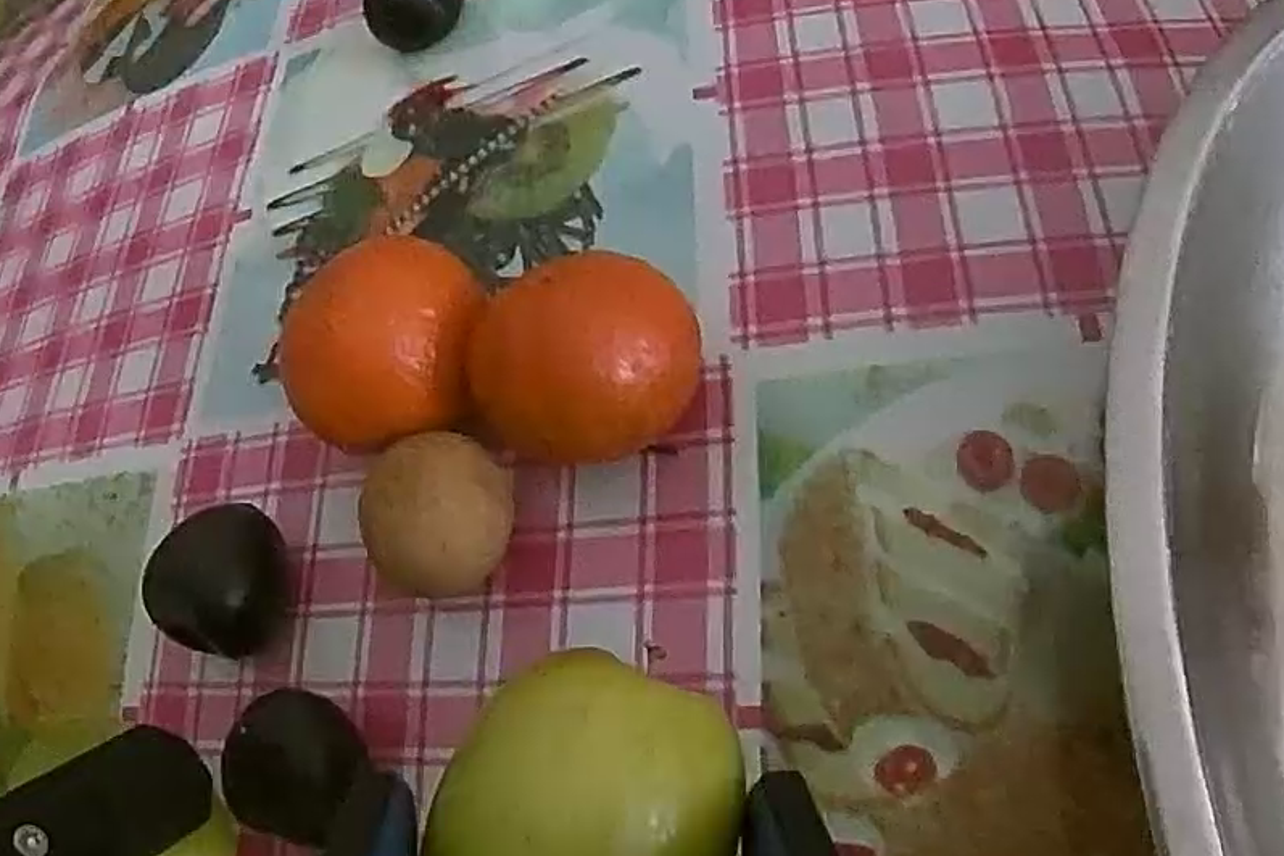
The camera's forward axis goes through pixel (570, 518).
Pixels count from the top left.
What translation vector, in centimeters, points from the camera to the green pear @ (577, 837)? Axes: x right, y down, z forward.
(0.1, 3.3, 10.8)
